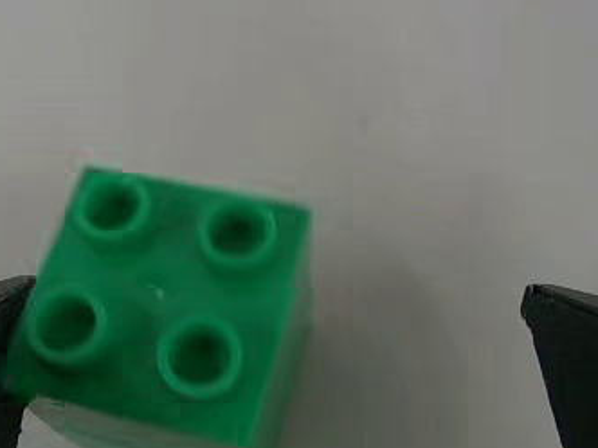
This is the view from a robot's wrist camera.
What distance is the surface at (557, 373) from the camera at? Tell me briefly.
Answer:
Measured from the camera, the surface at (557, 373) is 9.5 cm away.
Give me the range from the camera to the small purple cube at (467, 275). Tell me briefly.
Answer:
I don't see the small purple cube anywhere in the frame.
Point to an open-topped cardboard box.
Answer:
This image doesn't seem to have an open-topped cardboard box in it.
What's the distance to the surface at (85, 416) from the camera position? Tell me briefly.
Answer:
Looking through the camera, the surface at (85, 416) is about 8.8 cm away.
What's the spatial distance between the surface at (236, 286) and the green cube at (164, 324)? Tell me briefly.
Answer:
The distance of the surface at (236, 286) from the green cube at (164, 324) is about 1.0 cm.
